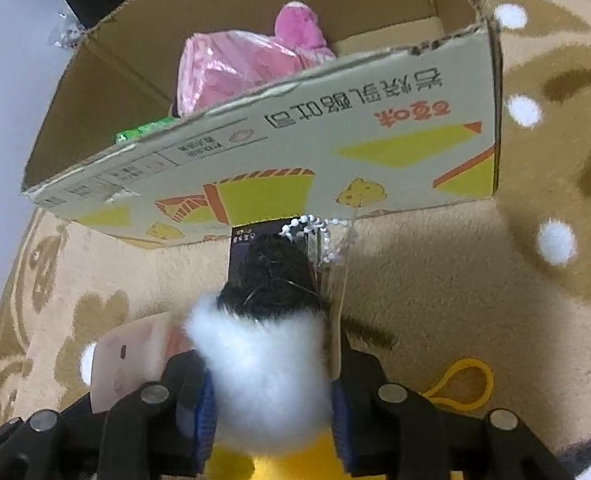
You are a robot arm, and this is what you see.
### Determine the additional camera distance of pixel (474,184) over pixel (339,476). Round it.
about 4 cm

### Which of these two is further from the camera: pixel (333,41), pixel (286,150)?
pixel (333,41)

### From where this photo was taken, how far away is pixel (343,378)? Round it.
about 9 cm

### Looking at this photo, would you say pixel (25,386) is nearer to the camera than pixel (210,407)?
no

### I'd like to know the distance between pixel (339,476) and pixel (343,378). Round it.
about 6 cm

